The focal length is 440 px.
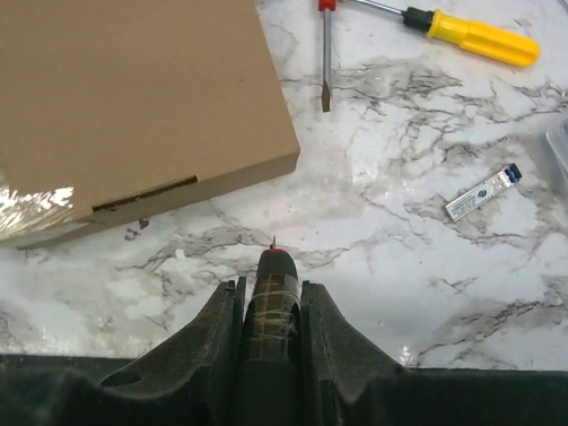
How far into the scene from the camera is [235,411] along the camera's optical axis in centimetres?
9.5

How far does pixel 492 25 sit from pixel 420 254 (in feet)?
0.587

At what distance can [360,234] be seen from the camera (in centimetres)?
31.3

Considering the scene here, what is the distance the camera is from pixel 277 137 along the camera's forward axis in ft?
0.825

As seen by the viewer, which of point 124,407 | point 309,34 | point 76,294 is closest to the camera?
point 124,407

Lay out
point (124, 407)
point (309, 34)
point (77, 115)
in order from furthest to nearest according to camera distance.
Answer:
1. point (309, 34)
2. point (77, 115)
3. point (124, 407)

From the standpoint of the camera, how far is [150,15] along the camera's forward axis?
0.254 m

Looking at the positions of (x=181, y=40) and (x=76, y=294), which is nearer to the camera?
(x=181, y=40)

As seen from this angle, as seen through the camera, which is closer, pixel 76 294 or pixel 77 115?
pixel 77 115

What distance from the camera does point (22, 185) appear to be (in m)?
0.243

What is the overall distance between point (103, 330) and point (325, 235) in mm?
166

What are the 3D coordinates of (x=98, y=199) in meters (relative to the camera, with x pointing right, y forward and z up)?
(-0.101, 0.244, 0.007)

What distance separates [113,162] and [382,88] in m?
0.191

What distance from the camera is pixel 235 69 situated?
10.00 inches

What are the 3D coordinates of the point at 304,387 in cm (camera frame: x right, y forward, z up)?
(0.5, 10.1, -4.0)

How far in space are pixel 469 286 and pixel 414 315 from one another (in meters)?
0.045

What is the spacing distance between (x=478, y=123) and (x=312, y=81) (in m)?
0.125

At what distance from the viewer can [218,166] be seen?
249 millimetres

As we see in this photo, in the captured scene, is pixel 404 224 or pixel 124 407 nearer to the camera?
pixel 124 407

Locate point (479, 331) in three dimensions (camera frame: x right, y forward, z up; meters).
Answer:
(0.142, 0.311, -0.086)

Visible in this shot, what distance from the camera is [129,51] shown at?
25.1 centimetres

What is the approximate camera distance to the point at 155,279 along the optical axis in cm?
30.4

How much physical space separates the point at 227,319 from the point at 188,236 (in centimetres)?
20.6
